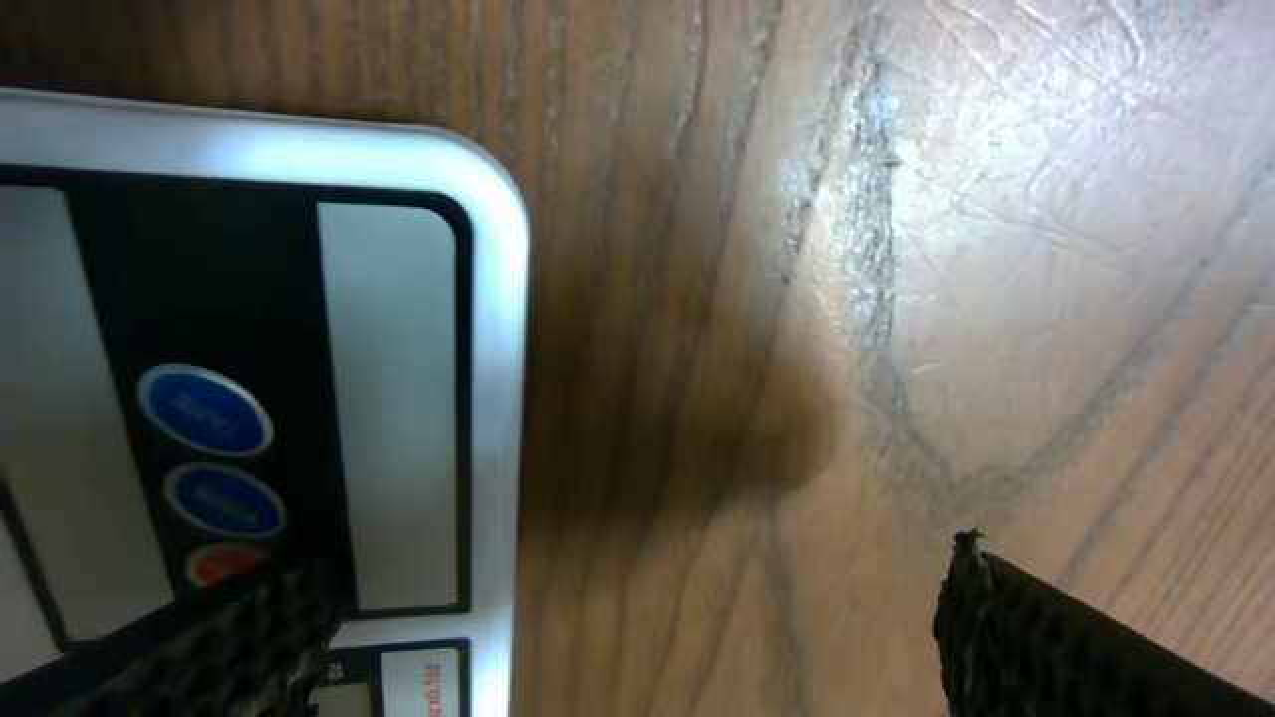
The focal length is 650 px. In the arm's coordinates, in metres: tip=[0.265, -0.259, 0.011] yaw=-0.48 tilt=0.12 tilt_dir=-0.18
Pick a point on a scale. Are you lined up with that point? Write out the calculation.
Scale: pixel (495, 299)
Where the gripper would land: (622, 493)
Offset right in the picture ≈ -0.018 m
Offset up in the picture ≈ 0.043 m
Picture right, in the arm's axes = (cos(yaw), sin(yaw)) = (cos(-0.48), sin(-0.48)) = (0.887, -0.462)
Picture up, in the arm's axes = (-sin(yaw), cos(yaw)) = (0.462, 0.887)
Move = offset right × picture right + offset up × picture up = -0.018 × (0.887, -0.462) + 0.043 × (0.462, 0.887) = (0.004, 0.046) m
New position = tip + move = (0.265, -0.259) + (0.004, 0.046) = (0.269, -0.213) m
Distance to move = √(0.004² + 0.046²) = 0.046 m
Lined up (within 0.02 m)? 0.046 ≥ 0.02, so no
